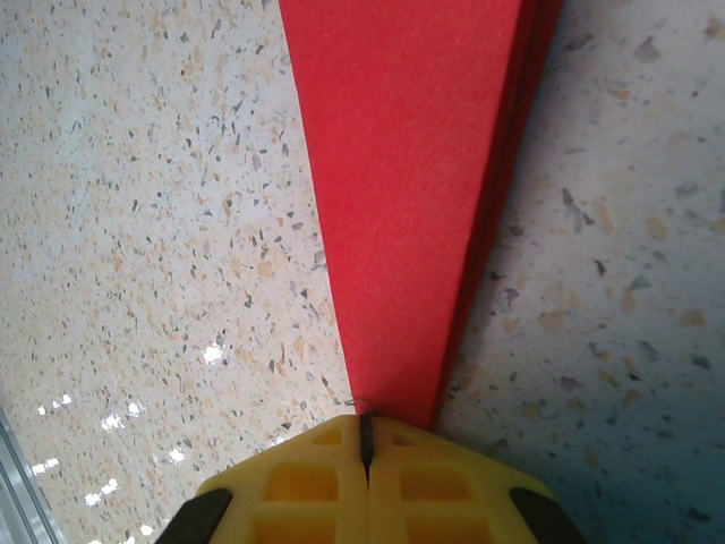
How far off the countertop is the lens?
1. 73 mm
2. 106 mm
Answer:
1.
